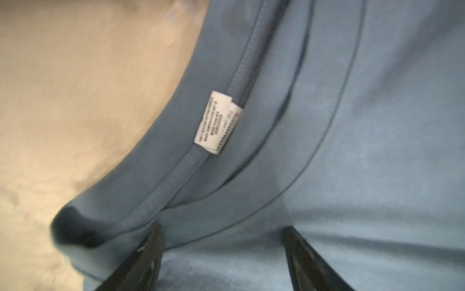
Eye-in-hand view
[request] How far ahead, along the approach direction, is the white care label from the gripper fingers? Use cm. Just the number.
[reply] 2.1
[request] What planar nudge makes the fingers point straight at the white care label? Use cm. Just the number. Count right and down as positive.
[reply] (-0.2, -5.7)
